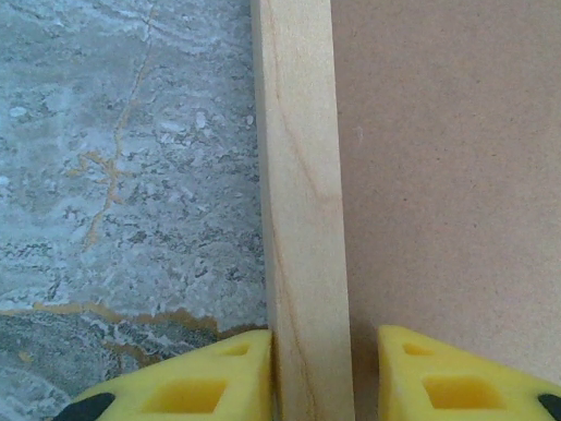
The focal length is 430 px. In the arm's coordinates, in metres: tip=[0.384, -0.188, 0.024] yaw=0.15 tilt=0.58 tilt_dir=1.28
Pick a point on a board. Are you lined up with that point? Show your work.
Board: at (488, 147)
Where the gripper would land: (323, 352)
Offset right in the image ≈ 0.046 m
Offset up in the image ≈ 0.048 m
Image right, in the arm's axes = (cos(yaw), sin(yaw)) = (cos(0.15), sin(0.15)) = (0.989, 0.149)
Image up, in the arm's axes = (-sin(yaw), cos(yaw)) = (-0.149, 0.989)
Move = offset right × image right + offset up × image up = 0.046 × (0.989, 0.149) + 0.048 × (-0.149, 0.989) = (0.038, 0.054) m
New position = tip + move = (0.384, -0.188) + (0.038, 0.054) = (0.422, -0.134) m
Distance to move = √(0.038² + 0.054²) = 0.066 m
Lined up (within 0.02 m)? 0.066 ≥ 0.02, so no
